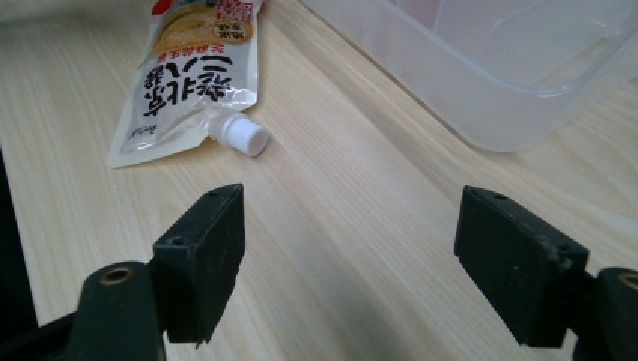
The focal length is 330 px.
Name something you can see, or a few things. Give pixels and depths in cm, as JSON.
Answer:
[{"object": "pouch", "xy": [191, 83], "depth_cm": 20.1}]

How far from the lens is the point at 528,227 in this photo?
0.237ft

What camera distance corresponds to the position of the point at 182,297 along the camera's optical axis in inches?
2.60

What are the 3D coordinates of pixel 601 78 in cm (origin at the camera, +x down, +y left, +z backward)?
(-4.3, -11.8, -13.5)

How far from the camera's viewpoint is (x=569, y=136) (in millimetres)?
166

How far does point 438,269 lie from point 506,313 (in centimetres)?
6.3

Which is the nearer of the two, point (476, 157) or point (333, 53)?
point (476, 157)

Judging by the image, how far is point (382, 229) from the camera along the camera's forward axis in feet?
0.499

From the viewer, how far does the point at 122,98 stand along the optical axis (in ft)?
0.722

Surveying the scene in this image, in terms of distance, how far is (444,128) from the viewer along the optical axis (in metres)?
0.178

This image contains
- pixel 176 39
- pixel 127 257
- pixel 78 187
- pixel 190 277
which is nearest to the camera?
pixel 190 277

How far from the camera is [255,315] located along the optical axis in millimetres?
139

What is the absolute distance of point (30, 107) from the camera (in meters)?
0.226

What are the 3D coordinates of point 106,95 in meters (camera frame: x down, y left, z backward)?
(-0.060, 0.146, -0.224)

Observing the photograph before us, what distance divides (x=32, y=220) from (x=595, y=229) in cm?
27.9

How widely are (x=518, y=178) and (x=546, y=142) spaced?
28mm

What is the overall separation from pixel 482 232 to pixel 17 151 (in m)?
0.264

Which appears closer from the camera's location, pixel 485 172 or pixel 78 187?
pixel 485 172
